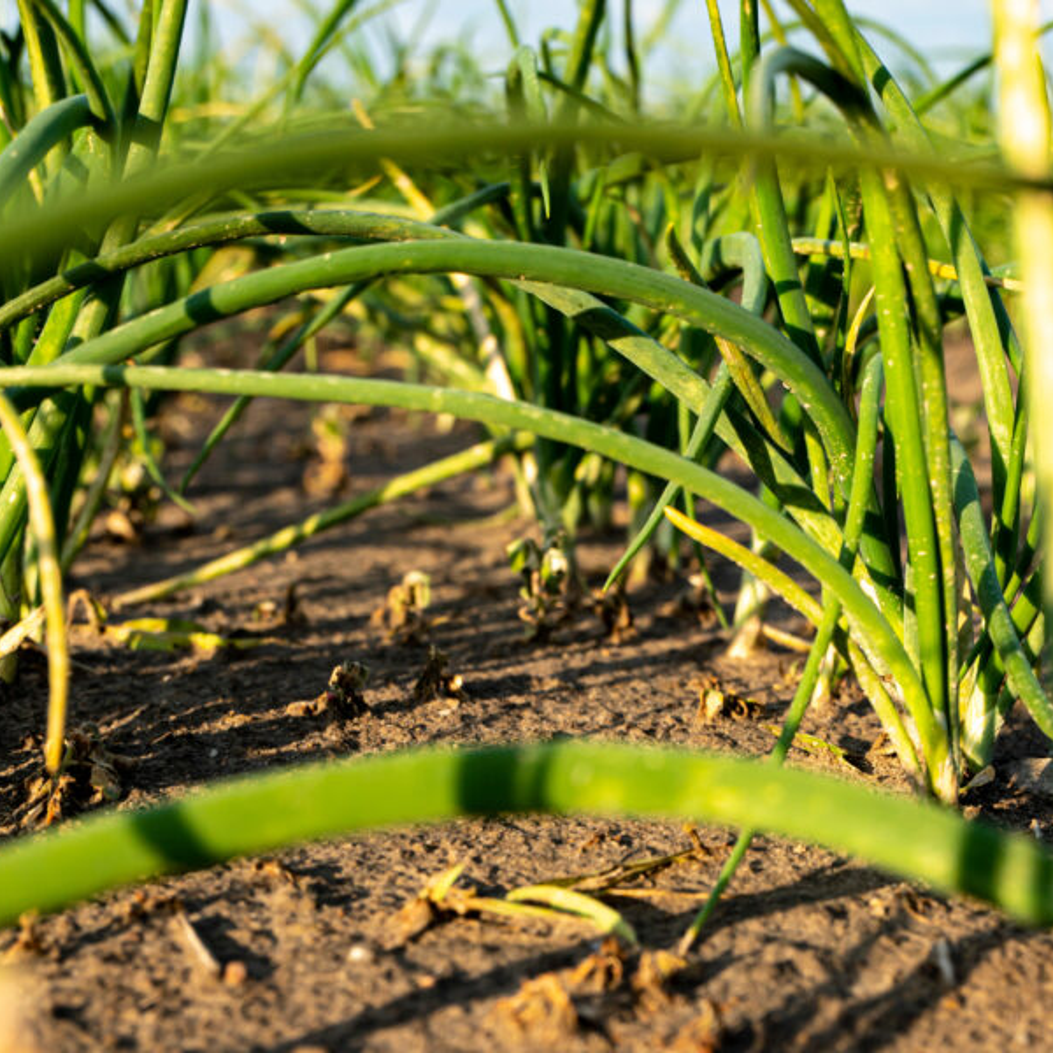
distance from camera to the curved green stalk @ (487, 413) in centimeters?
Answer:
approximately 45 cm
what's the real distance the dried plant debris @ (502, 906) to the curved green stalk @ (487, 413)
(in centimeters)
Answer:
approximately 14 cm
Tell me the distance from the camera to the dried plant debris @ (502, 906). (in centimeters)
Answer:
approximately 48 cm
